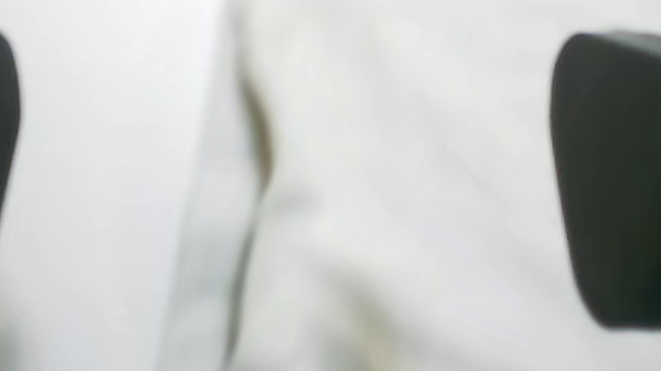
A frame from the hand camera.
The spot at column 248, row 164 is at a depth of 22.6cm.
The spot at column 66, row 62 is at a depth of 22.5cm.
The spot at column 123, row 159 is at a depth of 22.3cm.
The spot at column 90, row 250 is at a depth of 22.0cm.
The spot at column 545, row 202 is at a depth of 23.1cm.
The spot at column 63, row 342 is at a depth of 21.6cm.
